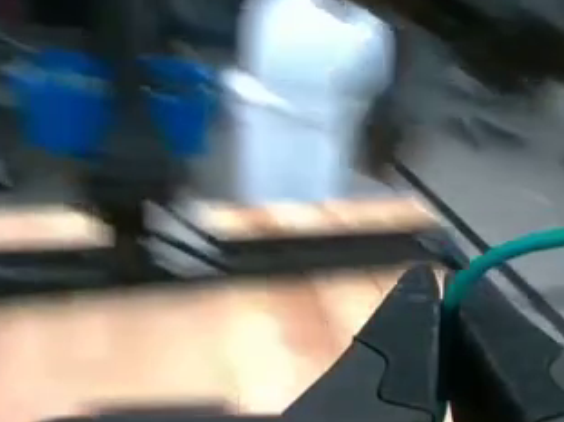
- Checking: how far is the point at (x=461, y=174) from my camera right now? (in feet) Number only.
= 9.8
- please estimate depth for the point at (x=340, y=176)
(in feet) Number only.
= 6.9
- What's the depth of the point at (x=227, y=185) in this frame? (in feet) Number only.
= 7.1
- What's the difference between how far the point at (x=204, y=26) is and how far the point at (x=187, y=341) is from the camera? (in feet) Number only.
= 9.0
